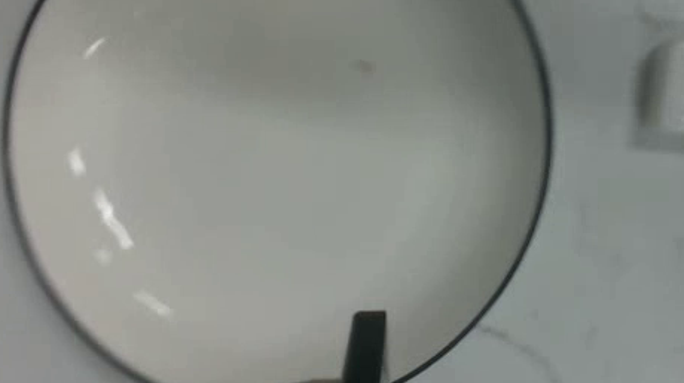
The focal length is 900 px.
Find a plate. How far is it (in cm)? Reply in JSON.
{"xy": [277, 110], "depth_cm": 30.9}
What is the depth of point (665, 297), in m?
0.301
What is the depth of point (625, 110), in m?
0.302
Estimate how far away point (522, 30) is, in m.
0.283
